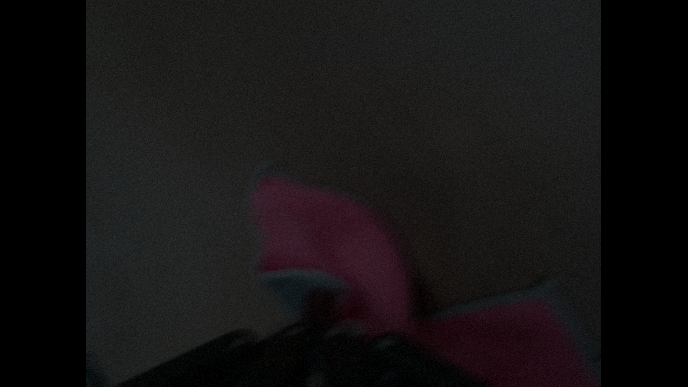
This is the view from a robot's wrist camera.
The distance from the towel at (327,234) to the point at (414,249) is 5 centimetres.
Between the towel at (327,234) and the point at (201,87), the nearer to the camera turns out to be the towel at (327,234).
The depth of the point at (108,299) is 44 centimetres.
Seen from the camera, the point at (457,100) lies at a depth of 14 centimetres.
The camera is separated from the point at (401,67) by 15 centimetres.
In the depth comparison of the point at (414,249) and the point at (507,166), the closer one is the point at (507,166).
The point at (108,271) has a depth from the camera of 42 centimetres.
